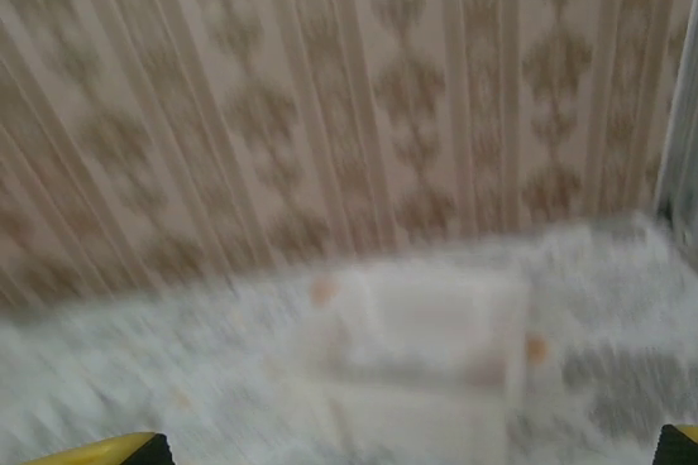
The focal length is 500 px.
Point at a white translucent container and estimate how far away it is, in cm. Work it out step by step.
Position in the image: (409, 363)
Opposite edges: (297, 330), (525, 382)
Size in pixels = √((525 − 297)² + (382 − 330)²) = 234 px
True size ≈ 20.9 cm
Depth = focal length × true size ÷ size in pixels = 500 × 20.9 ÷ 234 = 44.7 cm
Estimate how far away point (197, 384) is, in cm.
42.1
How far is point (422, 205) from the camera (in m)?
0.536
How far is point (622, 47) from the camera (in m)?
0.459
